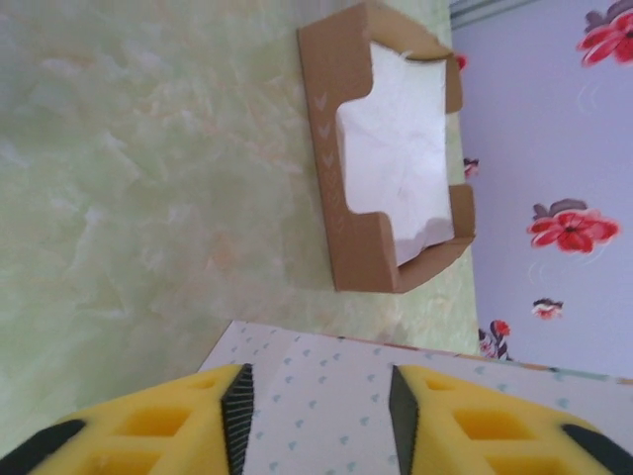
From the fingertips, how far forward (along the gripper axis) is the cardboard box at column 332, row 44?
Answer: About 0.236 meters
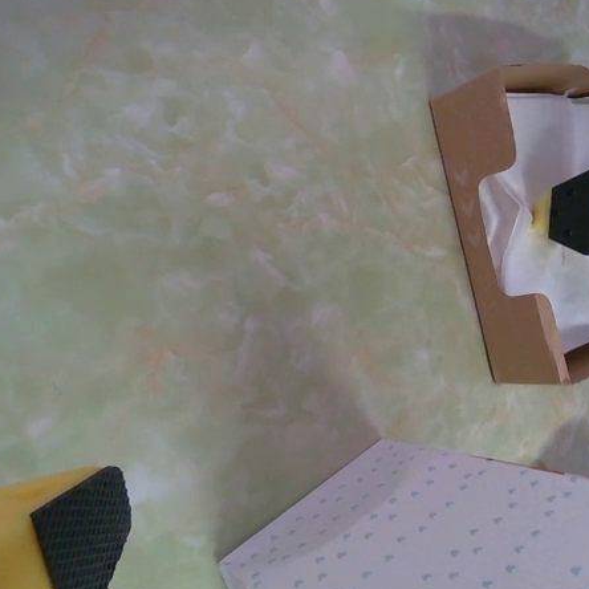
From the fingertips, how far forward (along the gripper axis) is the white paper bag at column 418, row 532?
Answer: About 0.068 meters
